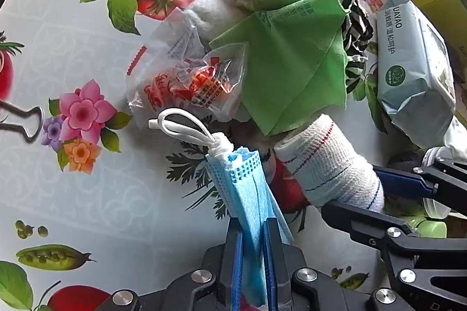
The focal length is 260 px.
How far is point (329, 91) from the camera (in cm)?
15.8
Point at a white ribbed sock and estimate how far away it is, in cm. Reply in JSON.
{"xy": [319, 156], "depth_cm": 14.4}
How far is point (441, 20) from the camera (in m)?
0.317
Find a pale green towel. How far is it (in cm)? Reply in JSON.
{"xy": [296, 59], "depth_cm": 14.7}
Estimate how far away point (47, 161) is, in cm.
12.0
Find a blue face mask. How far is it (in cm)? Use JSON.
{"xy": [236, 171], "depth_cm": 10.5}
